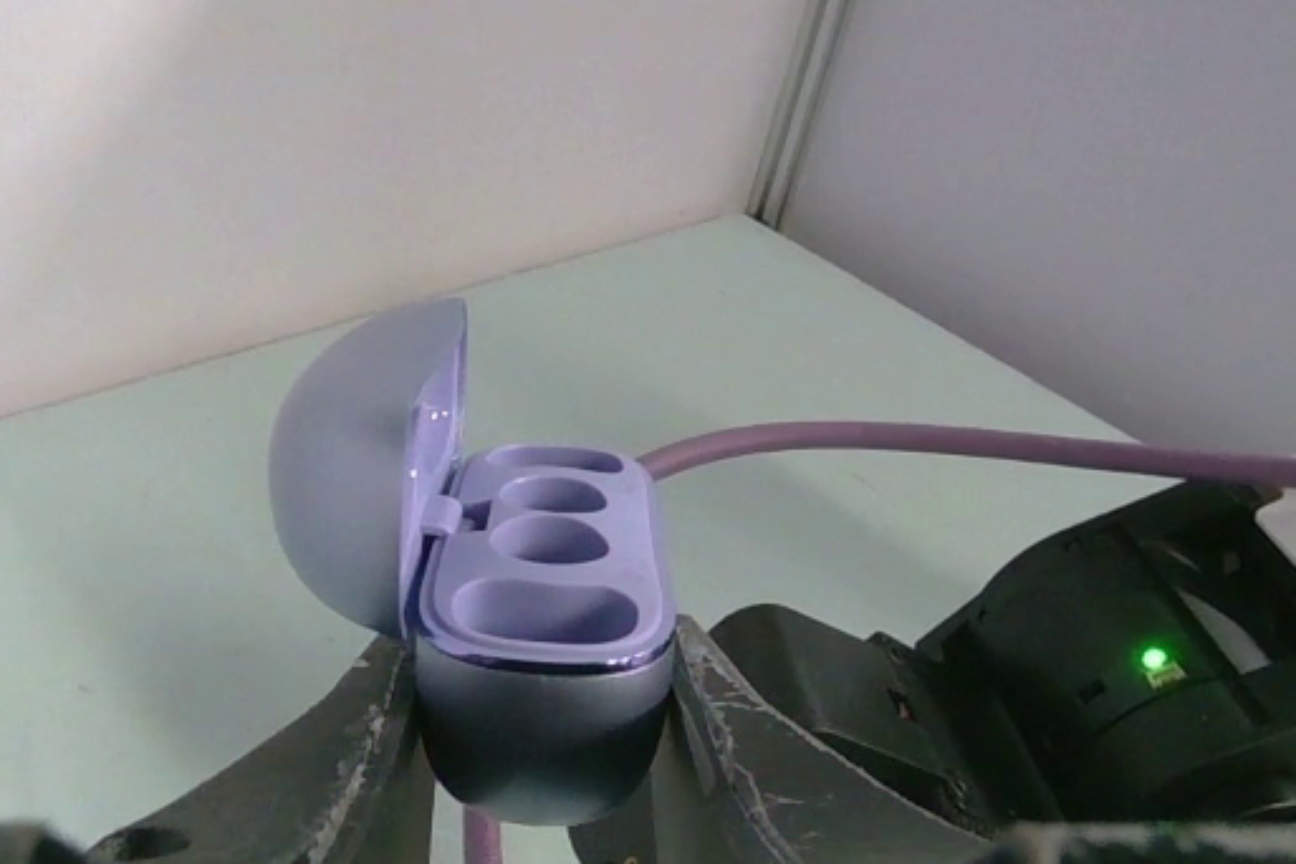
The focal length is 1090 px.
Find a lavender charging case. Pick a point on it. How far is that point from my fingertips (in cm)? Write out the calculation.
Where the fingertips would meet: at (554, 640), depth ≈ 14.9 cm
Lavender charging case: at (488, 557), depth ≈ 11.6 cm
Forward = object depth − fingertip depth = 11.6 − 14.9 = -3.3 cm
Right of the fingertips ≈ -0.7 cm
Down from the fingertips ≈ -1.3 cm
Straight-line distance = √(forward² + right² + down²) = √((-3.3)² + (-0.7)² + (-1.3)²) = 3.6 cm
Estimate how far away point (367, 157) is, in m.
0.71
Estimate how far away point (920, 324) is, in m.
0.91
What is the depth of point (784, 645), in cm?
23.2
